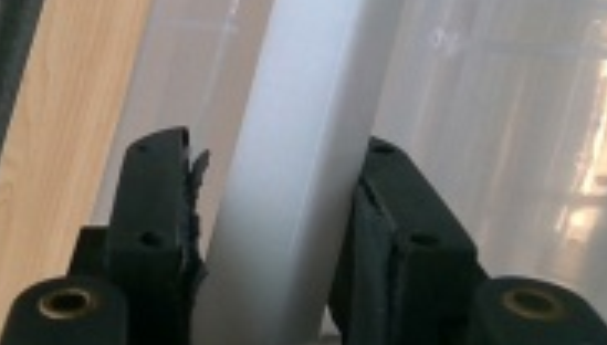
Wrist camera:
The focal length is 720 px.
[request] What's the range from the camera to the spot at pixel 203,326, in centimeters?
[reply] 9.6 centimeters
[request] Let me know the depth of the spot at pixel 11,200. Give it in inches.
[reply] 17.7 inches
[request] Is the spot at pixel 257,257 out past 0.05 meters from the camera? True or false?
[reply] true
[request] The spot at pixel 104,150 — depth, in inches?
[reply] 16.5 inches
